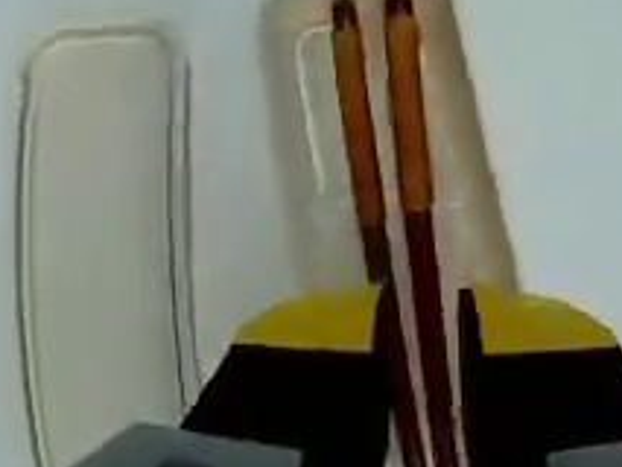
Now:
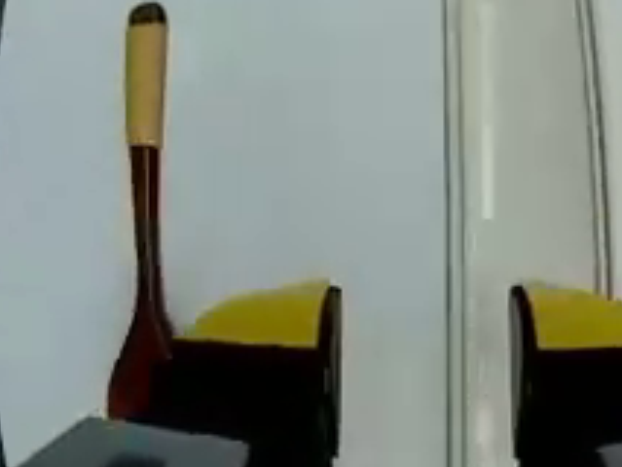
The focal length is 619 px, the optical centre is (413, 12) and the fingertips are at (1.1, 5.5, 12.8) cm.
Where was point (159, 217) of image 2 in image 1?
out of view
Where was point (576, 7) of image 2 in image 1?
[167, 90]
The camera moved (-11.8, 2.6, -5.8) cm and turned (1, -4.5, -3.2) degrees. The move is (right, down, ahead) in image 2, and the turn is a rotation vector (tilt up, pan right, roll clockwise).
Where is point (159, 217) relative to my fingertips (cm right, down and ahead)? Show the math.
Same point in image 1: out of view, so can't triangulate
Depth ≈ 19.3 cm
Right of the camera ≈ -8.8 cm
Down from the camera ≈ 7.1 cm
Offset = (right, down, depth) - fingertips = (-8.8, 7.1, 19.3) - (1.1, 5.5, 12.8) = (-9.9, 1.6, 6.5) cm
Would the fingertips close on that exact spot? no
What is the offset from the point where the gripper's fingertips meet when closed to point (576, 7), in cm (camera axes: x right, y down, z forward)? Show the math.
Same point in image 1: (167, 90)
Lens distortion: significant, but it mostly cancels in the depth
Without the rotation = (167, 90) rotated by (-1, 4.5, 3.2) degrees = (217, 87)
Shift in x = 217 - 576 = -359 px
Pixels from centre = 217 - 413 = -196 px
Depth = (focal length × move right - pixels from centre × move ahead) / shift = (619 × (-11.8) - (-196) × (-5.8)) / (-359) = (-7304.2 - 1136.8) / (-359) = -8441 / (-359) = 23.5 cm
Right of the camera = (x - centre x) × depth / focal length = (576 - 413) × 23.5 / 619 = 6.2 cm
Down from the camera = (y - centre y) × depth / focal length = (7 - 12) × 23.5 / 619 = -0.2 cm
Offset = (right, down, depth) - fingertips = (6.2, -0.2, 23.5) - (1.1, 5.5, 12.8) = (5.1, -5.7, 10.7) cm
Would the fingertips close on that exact spot? no
